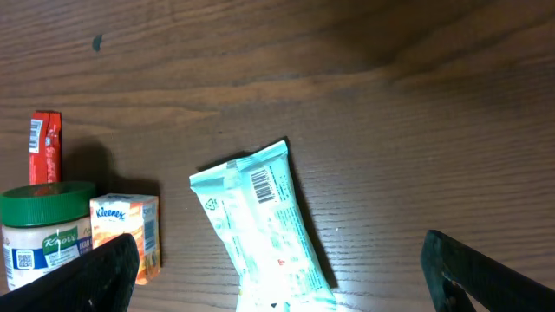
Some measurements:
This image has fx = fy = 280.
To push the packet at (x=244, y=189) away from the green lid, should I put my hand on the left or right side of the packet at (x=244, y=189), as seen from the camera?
left
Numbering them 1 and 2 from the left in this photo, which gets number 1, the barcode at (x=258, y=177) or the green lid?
the green lid
